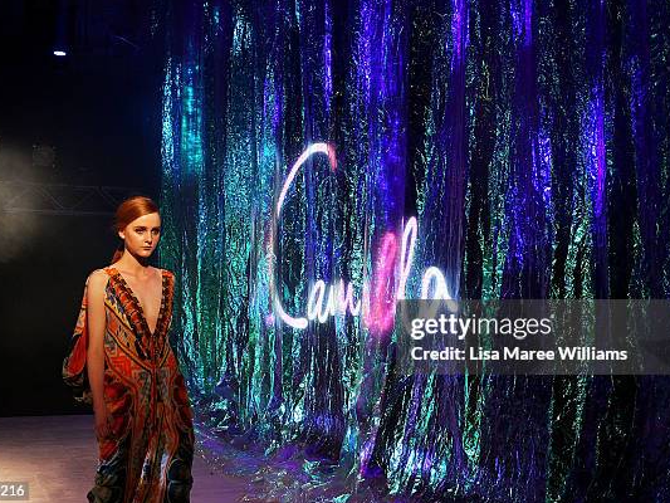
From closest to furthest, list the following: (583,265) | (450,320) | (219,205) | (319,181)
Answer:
(583,265)
(450,320)
(319,181)
(219,205)

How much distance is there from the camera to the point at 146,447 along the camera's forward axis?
2419 mm

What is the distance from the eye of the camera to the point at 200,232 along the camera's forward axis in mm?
6459

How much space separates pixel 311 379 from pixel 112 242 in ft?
16.7

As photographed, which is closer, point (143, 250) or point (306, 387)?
point (143, 250)

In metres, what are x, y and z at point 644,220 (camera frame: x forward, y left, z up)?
(2.72, -0.99, 0.10)

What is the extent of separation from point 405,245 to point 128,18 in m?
5.41

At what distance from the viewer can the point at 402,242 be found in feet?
12.3

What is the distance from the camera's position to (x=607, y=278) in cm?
287

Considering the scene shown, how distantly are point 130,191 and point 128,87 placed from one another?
1179mm

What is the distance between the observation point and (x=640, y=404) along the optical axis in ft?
8.86

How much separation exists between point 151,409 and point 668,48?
1.94m

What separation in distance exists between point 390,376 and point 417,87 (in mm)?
1316

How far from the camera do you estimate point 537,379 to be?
3.10 m

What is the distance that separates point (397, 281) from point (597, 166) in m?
1.14

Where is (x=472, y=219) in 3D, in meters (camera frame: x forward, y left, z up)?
(3.43, -0.55, 0.13)

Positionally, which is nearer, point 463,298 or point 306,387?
point 463,298

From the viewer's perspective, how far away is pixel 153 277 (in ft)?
8.13

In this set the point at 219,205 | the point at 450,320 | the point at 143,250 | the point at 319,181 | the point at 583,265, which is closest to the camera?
the point at 143,250

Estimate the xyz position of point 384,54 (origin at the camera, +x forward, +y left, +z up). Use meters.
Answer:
(3.94, -0.23, 0.92)

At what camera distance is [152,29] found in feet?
24.7

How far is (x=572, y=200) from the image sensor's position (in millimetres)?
2975
